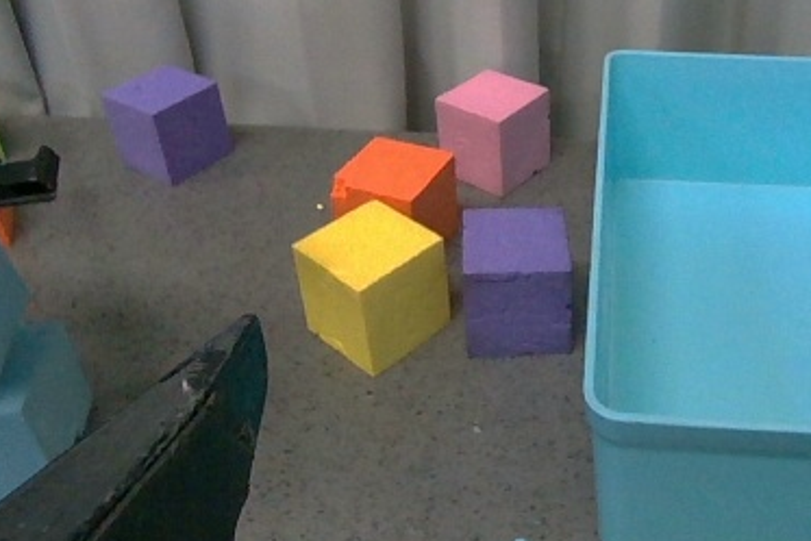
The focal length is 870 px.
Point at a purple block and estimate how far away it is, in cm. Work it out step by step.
Location: (516, 255)
Edge pixels: (518, 209), (518, 355)
Span in the image = 355 − 209 = 146 px
Physical span ≈ 8.1 cm
Distance from the camera = focal length × physical span / span in the image = 870 × 8.1 / 146 = 48.3 cm
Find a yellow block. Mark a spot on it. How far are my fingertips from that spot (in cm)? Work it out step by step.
Where the fingertips would meet: pixel (602, 339), depth ≈ 10.0 cm
Yellow block: pixel (370, 270), depth ≈ 45.1 cm
Forward = object depth − fingertip depth = 45.1 − 10.0 = 35.1 cm
Right of the fingertips ≈ -9.3 cm
Down from the fingertips ≈ 4.3 cm
Distance = √(forward² + right² + down²) = √(35.1² + (-9.3)² + 4.3²) = 36.6 cm
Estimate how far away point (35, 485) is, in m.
0.07
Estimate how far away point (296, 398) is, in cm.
45.9
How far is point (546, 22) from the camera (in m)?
0.69
